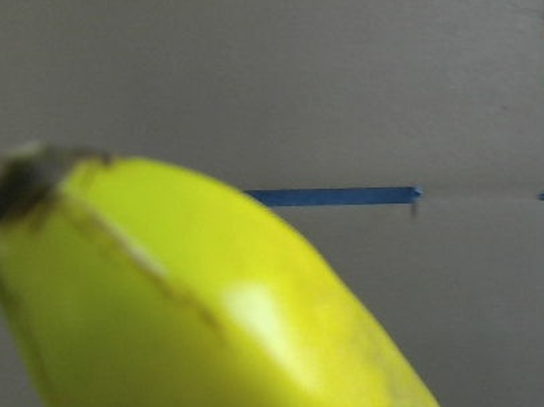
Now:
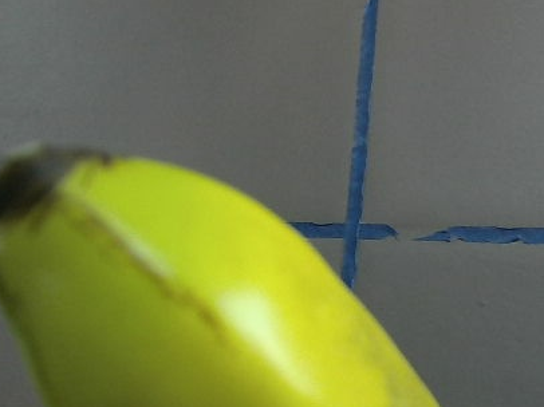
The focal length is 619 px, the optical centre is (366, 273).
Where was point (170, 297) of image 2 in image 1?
moved
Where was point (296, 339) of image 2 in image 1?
moved
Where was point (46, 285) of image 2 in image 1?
moved
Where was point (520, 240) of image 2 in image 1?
hidden
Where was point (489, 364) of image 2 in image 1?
hidden
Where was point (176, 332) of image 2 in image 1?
moved
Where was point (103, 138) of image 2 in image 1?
out of view
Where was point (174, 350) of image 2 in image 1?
moved
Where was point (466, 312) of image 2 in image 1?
hidden
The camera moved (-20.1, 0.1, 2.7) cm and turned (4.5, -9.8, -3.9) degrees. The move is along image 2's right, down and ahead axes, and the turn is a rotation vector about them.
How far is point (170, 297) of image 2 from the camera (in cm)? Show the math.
Match in image 1: it moved, so can't triangulate
Depth ≈ 8.9 cm
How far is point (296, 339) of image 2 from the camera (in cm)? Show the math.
Match in image 1: it moved, so can't triangulate
Depth ≈ 9.8 cm
